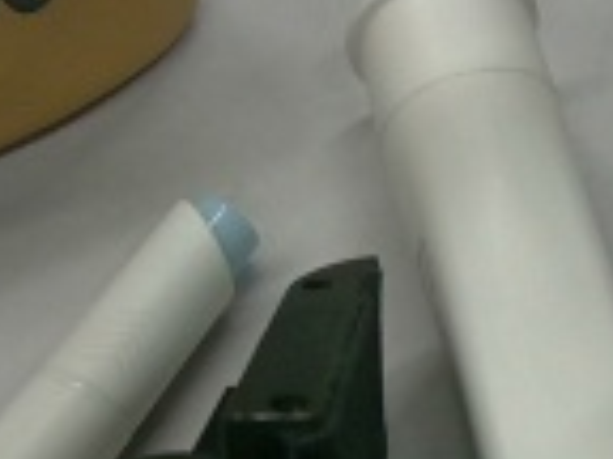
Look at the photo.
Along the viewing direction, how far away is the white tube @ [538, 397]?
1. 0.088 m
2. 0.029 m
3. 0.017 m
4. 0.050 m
1
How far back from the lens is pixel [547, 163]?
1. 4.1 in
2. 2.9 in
1
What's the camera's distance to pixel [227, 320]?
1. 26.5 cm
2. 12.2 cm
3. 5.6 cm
2
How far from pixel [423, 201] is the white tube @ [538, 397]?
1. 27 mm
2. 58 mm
1
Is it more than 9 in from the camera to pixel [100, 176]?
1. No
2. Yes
1
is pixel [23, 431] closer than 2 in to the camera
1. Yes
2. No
2
